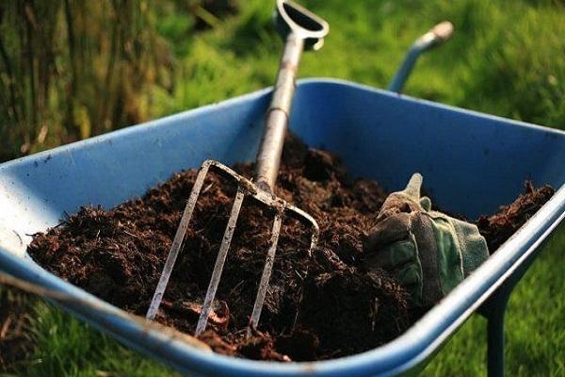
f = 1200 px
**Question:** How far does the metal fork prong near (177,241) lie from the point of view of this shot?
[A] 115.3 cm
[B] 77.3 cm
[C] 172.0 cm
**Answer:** C

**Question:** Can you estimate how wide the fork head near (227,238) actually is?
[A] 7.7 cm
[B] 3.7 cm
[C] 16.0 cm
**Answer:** C

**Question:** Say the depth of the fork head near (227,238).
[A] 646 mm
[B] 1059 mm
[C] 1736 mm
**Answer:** C

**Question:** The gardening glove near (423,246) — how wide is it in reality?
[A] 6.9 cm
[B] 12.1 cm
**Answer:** B

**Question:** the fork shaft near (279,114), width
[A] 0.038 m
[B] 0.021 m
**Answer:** A

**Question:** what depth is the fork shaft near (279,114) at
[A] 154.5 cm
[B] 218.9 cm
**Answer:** B

